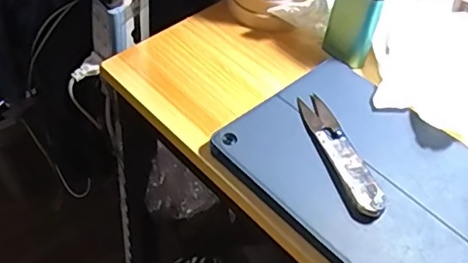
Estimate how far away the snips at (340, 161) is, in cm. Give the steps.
Opposite edges: (298, 98), (374, 219)
True span: about 11.3 cm
Span in pixels = sqrt((374 - 298)^2 + (219 - 98)^2) = 143 px
Focal length: about 540 px
Depth = focal length * true span / span in pixels = 540 * 11.3 / 143 = 42.7 cm
